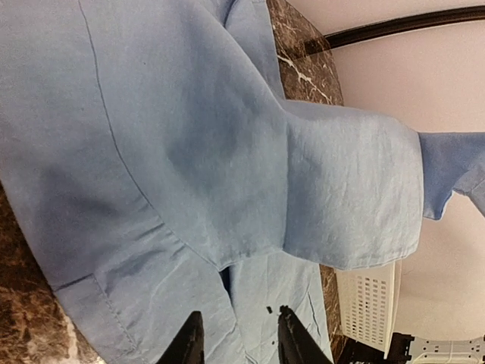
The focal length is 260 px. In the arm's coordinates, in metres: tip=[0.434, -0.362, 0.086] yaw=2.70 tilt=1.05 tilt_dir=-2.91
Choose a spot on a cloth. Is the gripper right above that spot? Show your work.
Cloth: pixel (161, 166)
Where the gripper would land: (155, 295)
Offset right in the image ≈ 0.002 m
Offset up in the image ≈ 0.070 m
Image right, in the arm's axes = (cos(yaw), sin(yaw)) = (cos(2.70), sin(2.70)) = (-0.904, 0.427)
Image up, in the arm's axes = (-sin(yaw), cos(yaw)) = (-0.427, -0.904)
Move = offset right × image right + offset up × image up = 0.002 × (-0.904, 0.427) + 0.070 × (-0.427, -0.904) = (-0.032, -0.062) m
Target = tip + move = (0.434, -0.362) + (-0.032, -0.062) = (0.402, -0.424) m
Length of the move = √((-0.032)² + (-0.062)²) = 0.070 m
Lined up (within 0.02 m)? 0.070 ≥ 0.02, so no
